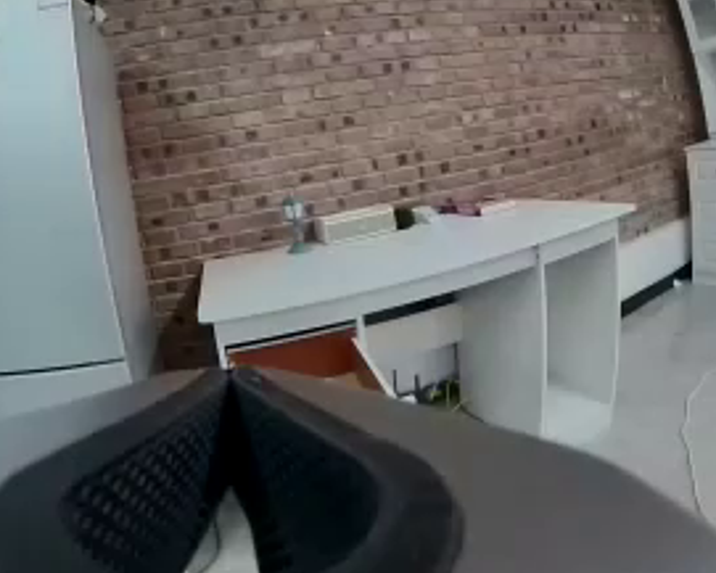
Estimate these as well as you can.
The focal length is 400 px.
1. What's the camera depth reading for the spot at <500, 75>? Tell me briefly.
Looks like 156.4 centimetres.
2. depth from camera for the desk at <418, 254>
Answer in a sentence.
I'd estimate 104.1 centimetres.
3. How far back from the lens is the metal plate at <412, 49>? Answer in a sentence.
The camera can't see the metal plate from here.
